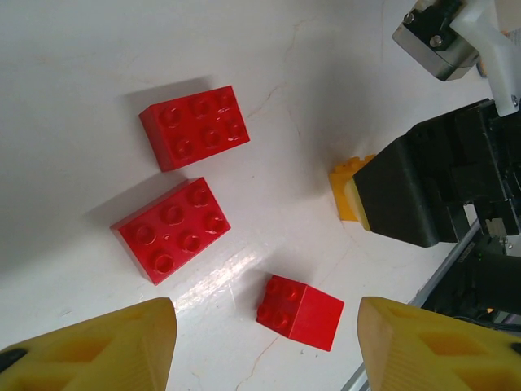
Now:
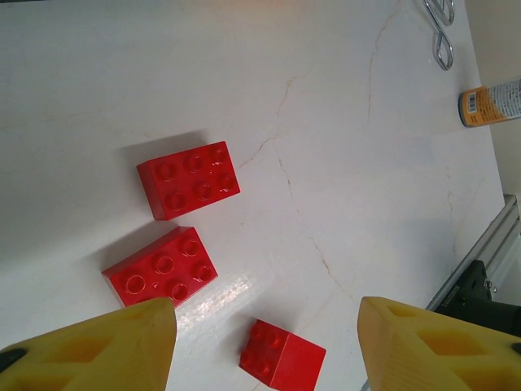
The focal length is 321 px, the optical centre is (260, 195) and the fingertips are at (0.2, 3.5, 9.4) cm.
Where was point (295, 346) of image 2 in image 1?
[312, 299]
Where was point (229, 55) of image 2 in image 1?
out of view
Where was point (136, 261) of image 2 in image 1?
[145, 213]
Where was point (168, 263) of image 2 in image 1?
[178, 213]
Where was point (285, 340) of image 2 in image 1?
[302, 293]
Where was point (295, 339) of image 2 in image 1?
[312, 292]
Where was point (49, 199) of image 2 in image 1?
[48, 149]
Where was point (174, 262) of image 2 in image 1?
[184, 213]
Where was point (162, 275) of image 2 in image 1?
[173, 227]
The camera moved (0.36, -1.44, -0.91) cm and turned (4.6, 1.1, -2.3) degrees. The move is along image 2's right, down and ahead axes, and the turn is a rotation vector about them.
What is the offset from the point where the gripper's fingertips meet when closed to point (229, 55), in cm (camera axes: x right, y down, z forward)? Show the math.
Match in image 1: out of view, so can't triangulate
Estimated depth ≈ 21.4 cm
Right of the camera = (x − centre x) × depth / focal length = (229 − 260) × 21.4 / 321 = -2.1 cm
Down from the camera = (y − centre y) × depth / focal length = (55 − 195) × 21.4 / 321 = -9.3 cm
Offset = (right, down, depth) − fingertips = (-2.1, -9.3, 21.4) − (0.2, 3.5, 9.4) = (-2.3, -12.8, 12.0) cm
Between the fingers? no
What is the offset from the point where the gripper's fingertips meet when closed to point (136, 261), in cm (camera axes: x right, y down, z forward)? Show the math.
Match in image 1: (145, 213)
Lens distortion: small
Corrected for the turn = (145, 213) rotated by (-4.6, -1.1, 2.3) degrees = (136, 234)
Shift in y = 234 − 261 = -27 px
Pixels from centre = 234 − 195 = 39 px
Depth = (focal length × move down − pixels from centre × move ahead) / shift = (321 × (-1.44) − 39 × (-0.91)) / (-27) = (-462.24 − (-35.49)) / (-27) = -426.75 / (-27) = 15.8 cm
Right of the camera = (x − centre x) × depth / focal length = (136 − 260) × 15.8 / 321 = -6.1 cm
Down from the camera = (y − centre y) × depth / focal length = (261 − 195) × 15.8 / 321 = 3.2 cm
Offset = (right, down, depth) − fingertips = (-6.1, 3.2, 15.8) − (0.2, 3.5, 9.4) = (-6.3, -0.3, 6.4) cm
Between the fingers? no
